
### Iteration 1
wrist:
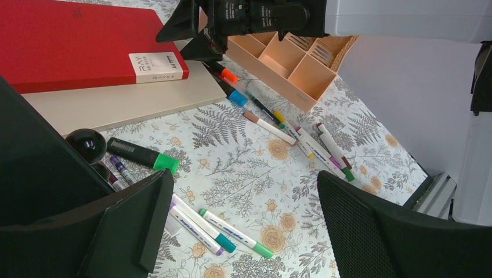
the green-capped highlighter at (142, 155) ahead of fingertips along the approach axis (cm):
14

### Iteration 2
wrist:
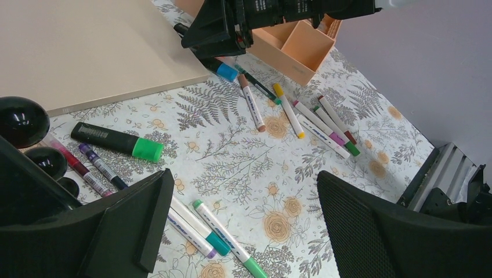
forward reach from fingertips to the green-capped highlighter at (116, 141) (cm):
11
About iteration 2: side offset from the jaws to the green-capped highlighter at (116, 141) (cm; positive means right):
-16
